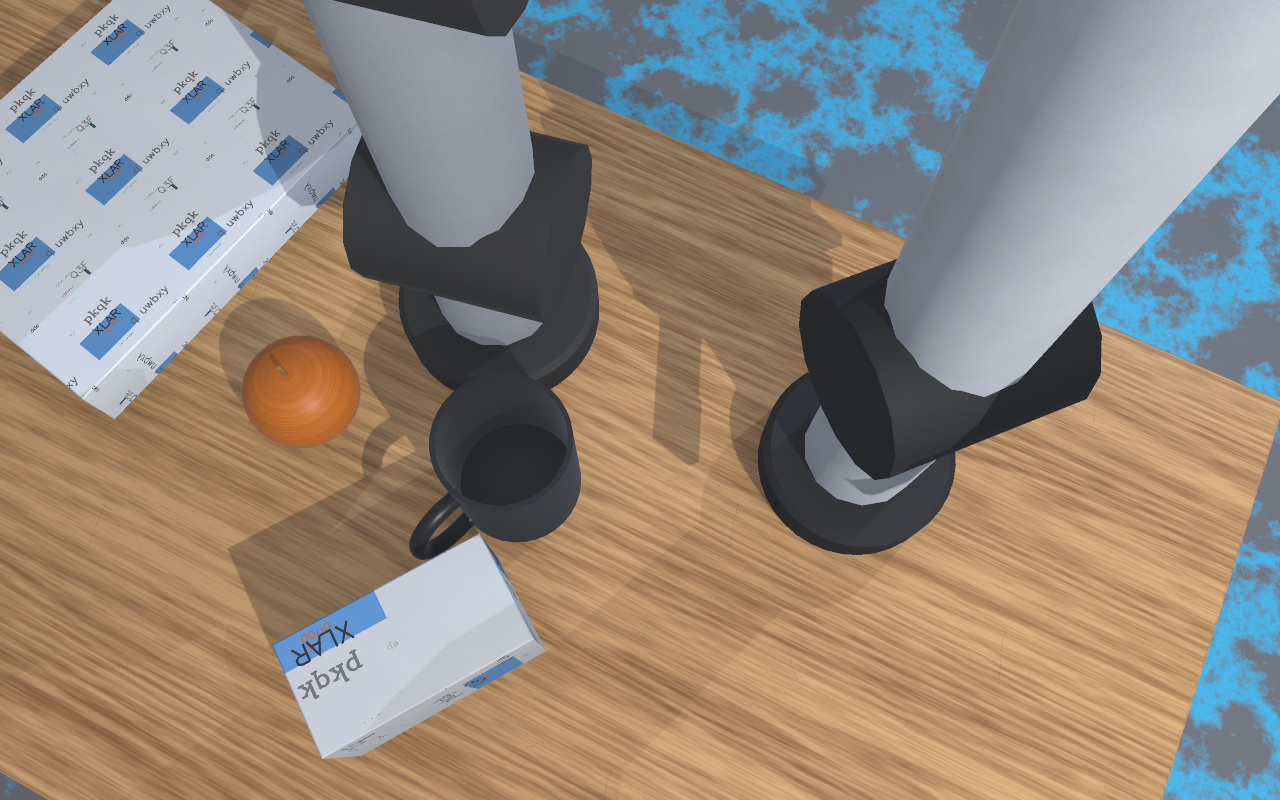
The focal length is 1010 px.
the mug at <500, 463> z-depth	61.9 centimeters
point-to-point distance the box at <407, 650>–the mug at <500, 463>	14.3 centimeters
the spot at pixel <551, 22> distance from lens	150.2 centimeters
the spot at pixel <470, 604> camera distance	51.8 centimeters
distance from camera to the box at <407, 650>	51.1 centimeters
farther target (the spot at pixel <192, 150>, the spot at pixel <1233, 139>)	the spot at pixel <192, 150>
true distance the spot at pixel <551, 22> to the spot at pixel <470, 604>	119.0 centimeters
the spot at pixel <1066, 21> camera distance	23.1 centimeters
